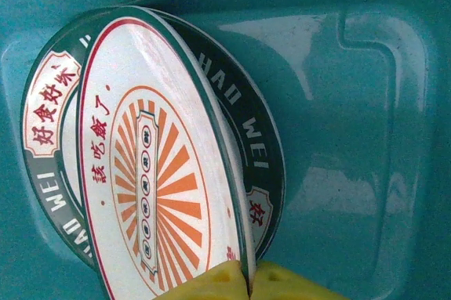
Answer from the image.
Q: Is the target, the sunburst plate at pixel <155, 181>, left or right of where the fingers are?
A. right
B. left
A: B. left
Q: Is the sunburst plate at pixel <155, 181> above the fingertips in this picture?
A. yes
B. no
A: A. yes
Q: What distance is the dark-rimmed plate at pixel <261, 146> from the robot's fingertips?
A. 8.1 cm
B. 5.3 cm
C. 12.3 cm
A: A. 8.1 cm
